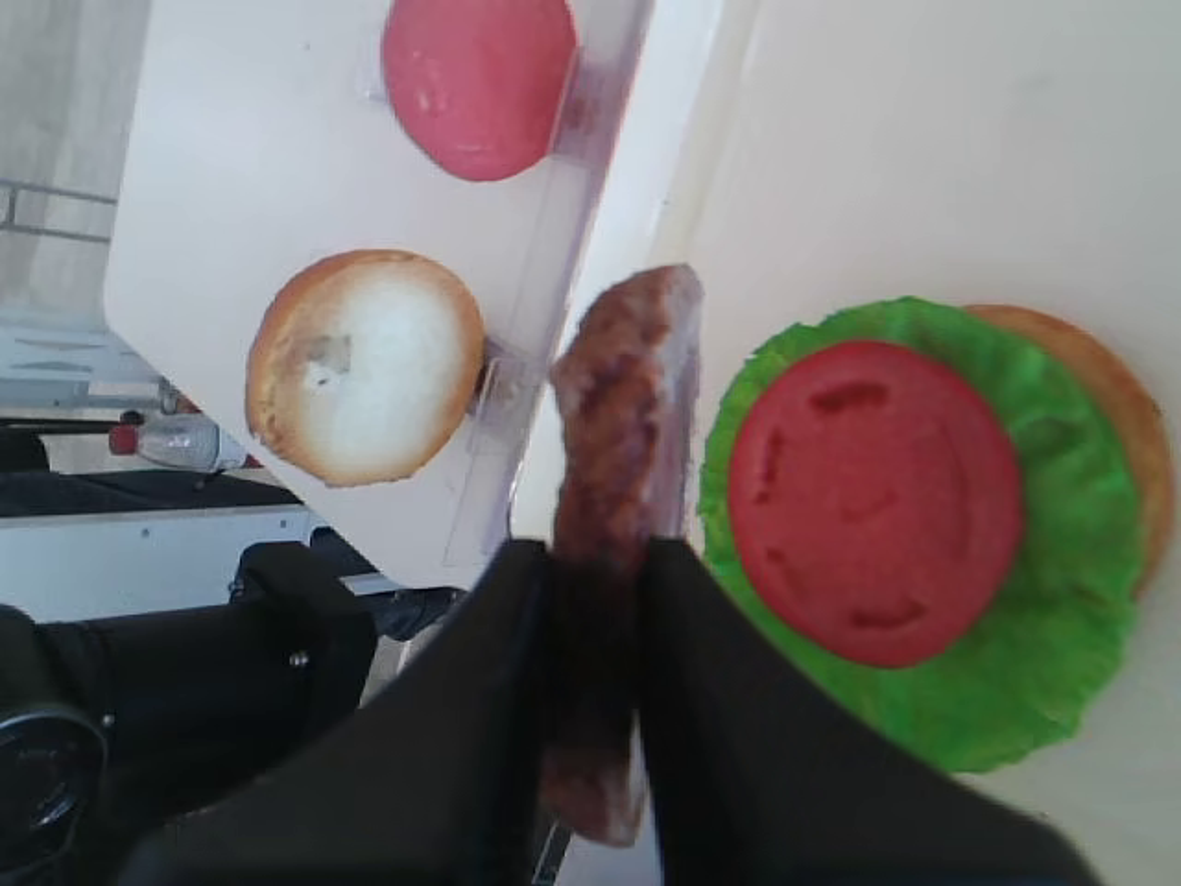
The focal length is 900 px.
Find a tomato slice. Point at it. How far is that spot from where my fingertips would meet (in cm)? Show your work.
Where the fingertips would meet: pixel (592, 599), depth: about 12.2 cm
Tomato slice: pixel (875, 499), depth: about 23.6 cm
Forward = object depth - fingertip depth = 23.6 - 12.2 = 11.4 cm
Right of the fingertips: about 7.4 cm
Down from the fingertips: about -0.3 cm
Straight-line distance = sqrt(forward^2 + right^2 + down^2) = sqrt(11.4^2 + 7.4^2 + (-0.3)^2) = 13.6 cm
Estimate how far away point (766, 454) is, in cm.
26.1
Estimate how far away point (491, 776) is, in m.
0.067
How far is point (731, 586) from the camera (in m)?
0.271
